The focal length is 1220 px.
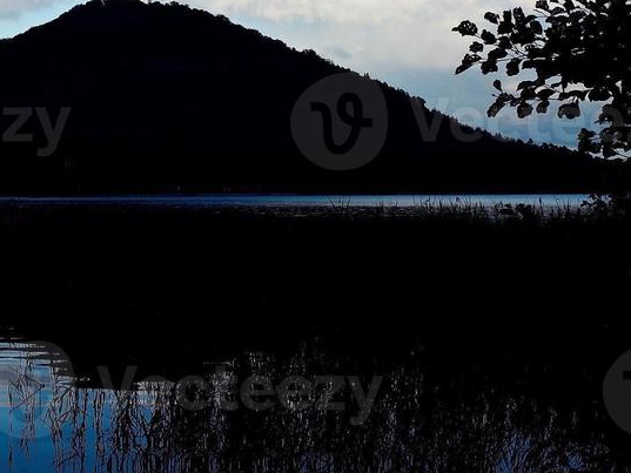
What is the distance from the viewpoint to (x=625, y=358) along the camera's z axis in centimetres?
1540

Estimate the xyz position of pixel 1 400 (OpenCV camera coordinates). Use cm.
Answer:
(-422, 224, 1618)

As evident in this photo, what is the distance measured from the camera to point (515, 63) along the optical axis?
854 centimetres

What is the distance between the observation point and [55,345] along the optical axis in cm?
2173

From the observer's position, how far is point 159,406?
14.4 m

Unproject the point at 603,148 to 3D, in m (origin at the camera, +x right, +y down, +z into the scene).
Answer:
(1.94, -0.62, 8.80)

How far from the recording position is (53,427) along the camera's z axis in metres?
14.4

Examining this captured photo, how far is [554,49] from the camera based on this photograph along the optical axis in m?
8.38

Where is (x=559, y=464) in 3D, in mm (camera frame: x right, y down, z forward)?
(2444, 2318, 13285)

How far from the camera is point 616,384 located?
15.1 m

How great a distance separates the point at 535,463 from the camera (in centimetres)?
1328

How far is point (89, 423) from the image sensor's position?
14574 millimetres
